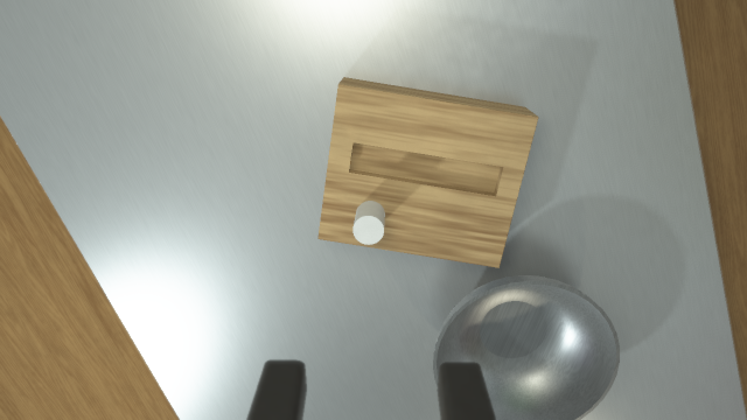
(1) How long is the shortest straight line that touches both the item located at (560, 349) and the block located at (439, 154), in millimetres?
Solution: 12
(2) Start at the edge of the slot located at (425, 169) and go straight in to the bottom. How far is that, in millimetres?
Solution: 9
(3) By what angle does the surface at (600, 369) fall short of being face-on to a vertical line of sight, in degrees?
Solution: 71
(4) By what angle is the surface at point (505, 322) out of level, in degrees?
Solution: 0
